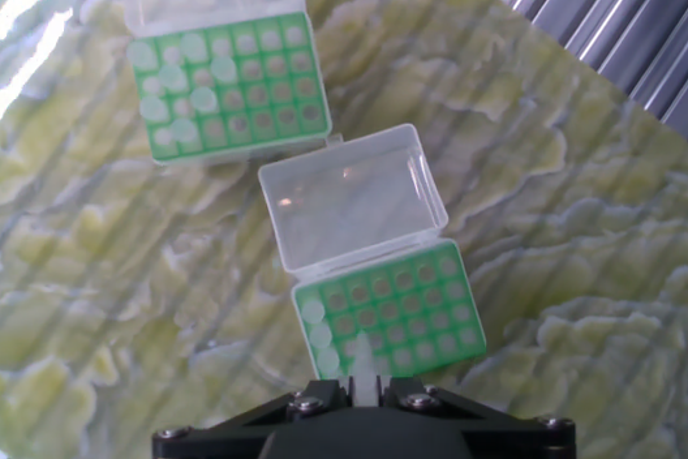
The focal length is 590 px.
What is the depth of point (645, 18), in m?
0.57
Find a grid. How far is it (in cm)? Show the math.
Location: (228, 78)
Opposite edges: (139, 104), (319, 74)
Span in the image = √((319 − 139)² + (104 − 74)²) = 182 px
True span ≈ 12.0 cm
Depth = focal length × true span / span in the image = 590 × 12.0 / 182 = 38.9 cm
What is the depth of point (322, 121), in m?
0.41
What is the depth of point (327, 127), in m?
0.41
